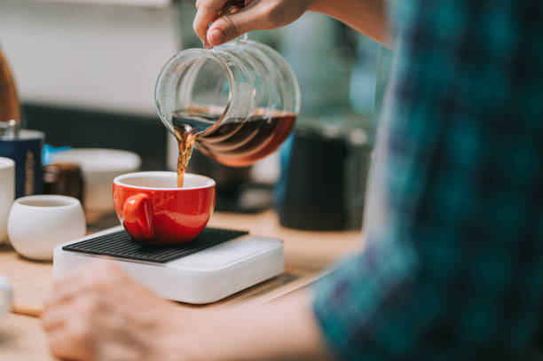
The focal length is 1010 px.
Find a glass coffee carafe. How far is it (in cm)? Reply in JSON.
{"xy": [230, 99], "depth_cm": 89.0}
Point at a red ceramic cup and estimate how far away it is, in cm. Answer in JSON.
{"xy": [163, 206], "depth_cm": 88.8}
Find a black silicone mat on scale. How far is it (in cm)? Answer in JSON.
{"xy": [151, 251], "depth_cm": 88.2}
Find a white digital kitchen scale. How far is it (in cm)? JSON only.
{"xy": [177, 268], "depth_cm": 84.8}
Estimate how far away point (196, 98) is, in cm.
99.4
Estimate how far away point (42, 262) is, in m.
0.952
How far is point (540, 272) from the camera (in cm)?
61.5
